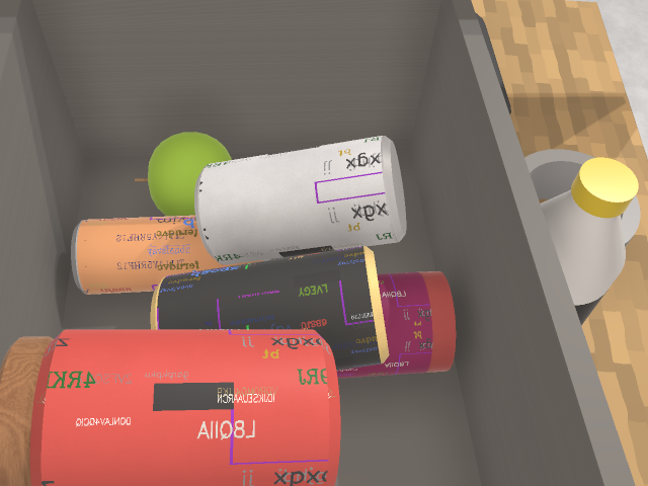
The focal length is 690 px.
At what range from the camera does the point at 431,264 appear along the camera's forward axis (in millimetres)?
536

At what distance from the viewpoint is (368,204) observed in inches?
15.64

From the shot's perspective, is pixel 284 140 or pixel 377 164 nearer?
pixel 377 164

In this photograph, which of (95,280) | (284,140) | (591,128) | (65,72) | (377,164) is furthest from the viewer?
(591,128)

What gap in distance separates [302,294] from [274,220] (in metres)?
0.067

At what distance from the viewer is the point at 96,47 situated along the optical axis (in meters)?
0.490

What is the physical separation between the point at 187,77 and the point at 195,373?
11.73 inches

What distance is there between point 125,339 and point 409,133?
0.360 meters

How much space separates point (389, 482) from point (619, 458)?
0.186 m

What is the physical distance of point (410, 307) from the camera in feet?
1.430

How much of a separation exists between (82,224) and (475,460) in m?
0.308

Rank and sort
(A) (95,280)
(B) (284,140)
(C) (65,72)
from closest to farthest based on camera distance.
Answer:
(A) (95,280) → (C) (65,72) → (B) (284,140)

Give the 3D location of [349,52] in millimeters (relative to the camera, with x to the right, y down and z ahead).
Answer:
(19, -142, 513)

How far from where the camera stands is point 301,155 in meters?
0.418

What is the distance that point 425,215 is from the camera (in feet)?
1.825

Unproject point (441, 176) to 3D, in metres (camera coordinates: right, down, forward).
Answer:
(0.086, -0.048, 0.502)

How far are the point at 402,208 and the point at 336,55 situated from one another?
5.89 inches

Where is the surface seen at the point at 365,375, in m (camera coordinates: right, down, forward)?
(0.027, 0.086, 0.450)

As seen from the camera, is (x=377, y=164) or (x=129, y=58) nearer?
(x=377, y=164)

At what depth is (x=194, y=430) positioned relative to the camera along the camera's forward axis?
0.276 meters

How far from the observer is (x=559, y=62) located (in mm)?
687

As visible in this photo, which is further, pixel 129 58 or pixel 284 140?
pixel 284 140

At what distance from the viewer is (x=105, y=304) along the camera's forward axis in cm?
50.3
